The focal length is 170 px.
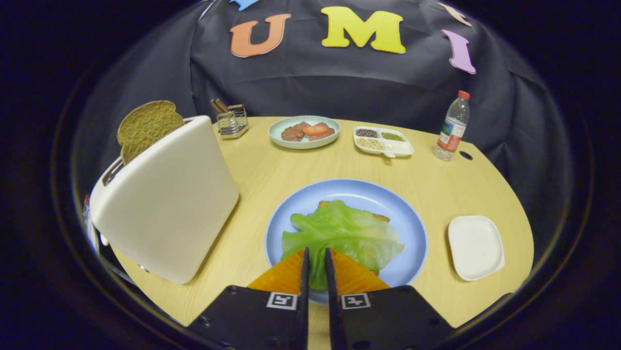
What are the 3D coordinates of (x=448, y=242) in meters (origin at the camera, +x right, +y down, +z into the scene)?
(0.205, 0.117, 0.165)

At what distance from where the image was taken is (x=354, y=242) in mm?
152

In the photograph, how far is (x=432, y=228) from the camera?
7.61 inches

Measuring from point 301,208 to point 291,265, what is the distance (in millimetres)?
125

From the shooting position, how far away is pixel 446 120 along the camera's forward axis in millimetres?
311

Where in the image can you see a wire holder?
[233,120]

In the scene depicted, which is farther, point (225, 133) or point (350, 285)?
point (225, 133)

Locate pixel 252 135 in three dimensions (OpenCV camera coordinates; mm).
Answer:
(-188, -143, 503)

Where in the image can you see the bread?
(380, 217)

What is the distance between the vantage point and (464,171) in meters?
0.310

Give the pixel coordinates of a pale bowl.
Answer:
(278, 135)

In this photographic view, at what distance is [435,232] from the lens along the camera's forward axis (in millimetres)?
186

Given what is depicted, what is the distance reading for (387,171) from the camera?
321 millimetres

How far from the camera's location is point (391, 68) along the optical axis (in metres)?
0.498

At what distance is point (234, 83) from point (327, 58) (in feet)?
1.541

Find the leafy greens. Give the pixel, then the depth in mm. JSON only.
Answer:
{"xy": [345, 231], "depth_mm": 168}

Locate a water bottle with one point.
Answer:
(453, 126)

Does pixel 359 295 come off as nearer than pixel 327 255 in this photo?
Yes

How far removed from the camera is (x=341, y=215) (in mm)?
188

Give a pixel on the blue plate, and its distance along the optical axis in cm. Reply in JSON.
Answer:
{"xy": [402, 205], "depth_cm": 20.8}

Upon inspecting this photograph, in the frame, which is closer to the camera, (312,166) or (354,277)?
(354,277)

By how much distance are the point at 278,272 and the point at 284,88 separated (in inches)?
30.42

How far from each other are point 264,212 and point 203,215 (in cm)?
9.9
